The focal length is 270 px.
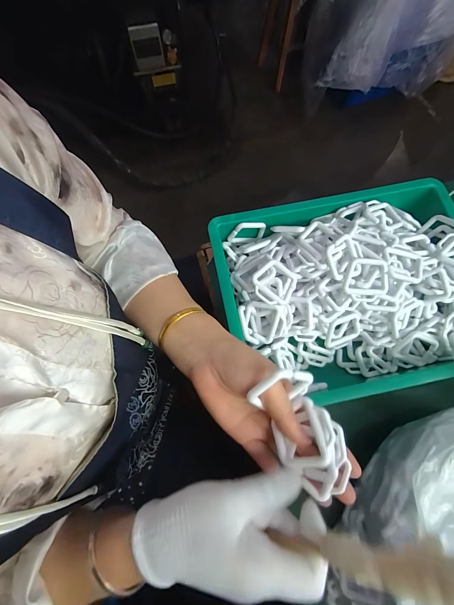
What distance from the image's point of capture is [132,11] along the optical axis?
1.000 meters

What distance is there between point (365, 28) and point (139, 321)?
160.0 cm

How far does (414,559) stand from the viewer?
0.487 ft

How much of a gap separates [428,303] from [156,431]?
0.470 metres

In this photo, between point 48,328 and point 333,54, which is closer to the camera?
point 48,328

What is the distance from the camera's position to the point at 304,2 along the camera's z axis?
137.3cm

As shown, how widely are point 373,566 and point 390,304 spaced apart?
0.876 feet

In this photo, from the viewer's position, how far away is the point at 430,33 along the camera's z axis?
133.0cm

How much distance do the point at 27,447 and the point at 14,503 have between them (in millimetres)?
33

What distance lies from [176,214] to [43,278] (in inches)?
54.58

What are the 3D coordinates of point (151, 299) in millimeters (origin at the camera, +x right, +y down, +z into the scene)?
(-78, -3, 287)

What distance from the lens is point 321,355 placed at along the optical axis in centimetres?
38.2

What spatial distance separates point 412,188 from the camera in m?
0.397

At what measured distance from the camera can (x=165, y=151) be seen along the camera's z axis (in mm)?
1393

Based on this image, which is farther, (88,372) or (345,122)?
(345,122)

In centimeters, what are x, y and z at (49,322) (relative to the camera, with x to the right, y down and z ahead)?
(-11.8, 1.3, 18.2)

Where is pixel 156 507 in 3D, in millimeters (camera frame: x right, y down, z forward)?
(-55, 160, 215)

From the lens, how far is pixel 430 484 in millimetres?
202

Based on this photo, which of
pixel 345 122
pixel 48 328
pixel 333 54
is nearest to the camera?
pixel 48 328

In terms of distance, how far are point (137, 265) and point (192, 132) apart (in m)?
1.356

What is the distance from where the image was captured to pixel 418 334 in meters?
0.354

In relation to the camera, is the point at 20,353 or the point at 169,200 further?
the point at 169,200

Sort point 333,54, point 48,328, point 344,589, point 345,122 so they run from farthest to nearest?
point 345,122 > point 333,54 > point 344,589 > point 48,328
